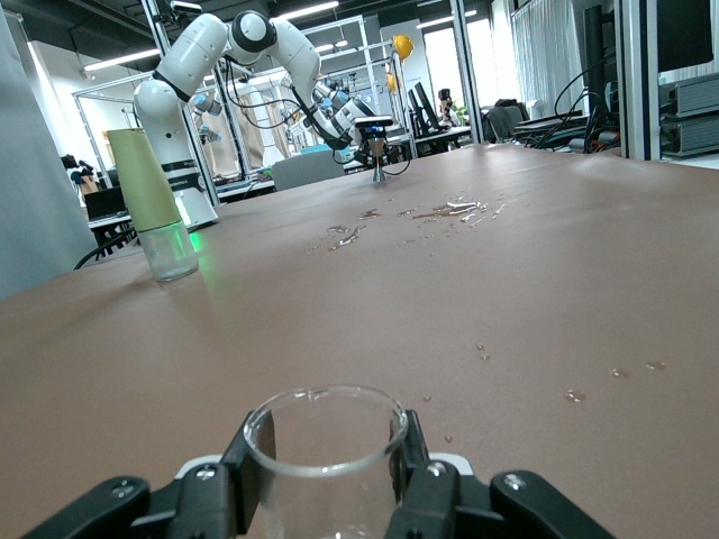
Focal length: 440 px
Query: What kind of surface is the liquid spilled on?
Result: A smooth brown tabletop
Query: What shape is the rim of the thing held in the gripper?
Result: The rim is round.
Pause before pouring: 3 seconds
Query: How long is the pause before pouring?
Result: 3 seconds
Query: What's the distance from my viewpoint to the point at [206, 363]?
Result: 35.8 centimetres
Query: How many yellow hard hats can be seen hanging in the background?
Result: There is one yellow hard hat.
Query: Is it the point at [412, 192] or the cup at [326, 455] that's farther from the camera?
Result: The point at [412, 192]
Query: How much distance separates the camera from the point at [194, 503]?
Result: 10.0 centimetres
